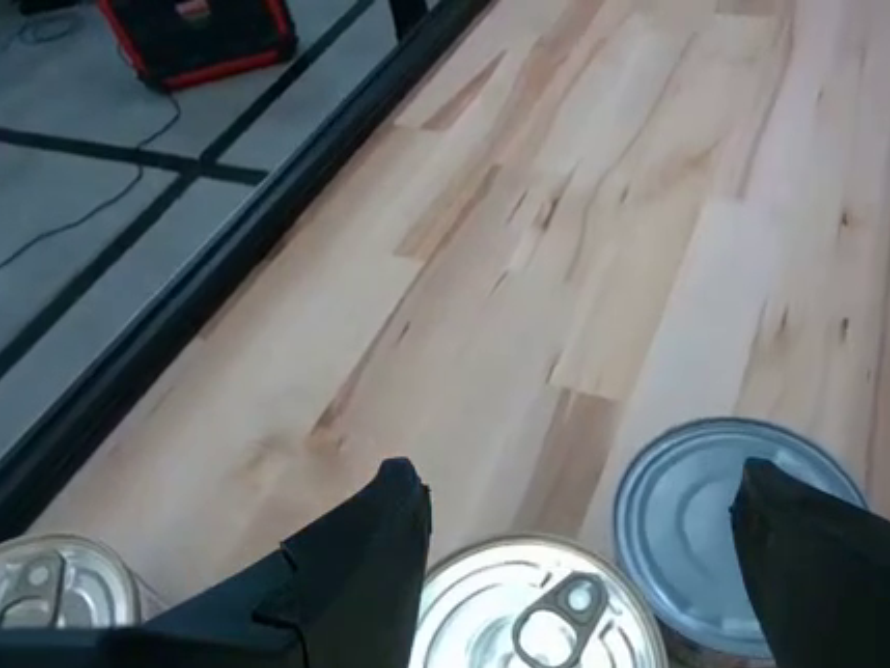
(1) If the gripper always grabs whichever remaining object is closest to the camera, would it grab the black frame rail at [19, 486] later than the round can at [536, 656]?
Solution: Yes.
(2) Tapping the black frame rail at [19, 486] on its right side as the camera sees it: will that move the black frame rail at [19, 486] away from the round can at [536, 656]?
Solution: Yes.
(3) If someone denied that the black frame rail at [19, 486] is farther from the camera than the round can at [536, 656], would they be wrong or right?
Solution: Wrong.
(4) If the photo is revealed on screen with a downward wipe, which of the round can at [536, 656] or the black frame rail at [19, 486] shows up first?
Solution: The black frame rail.
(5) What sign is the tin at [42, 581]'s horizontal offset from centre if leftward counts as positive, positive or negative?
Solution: Positive.
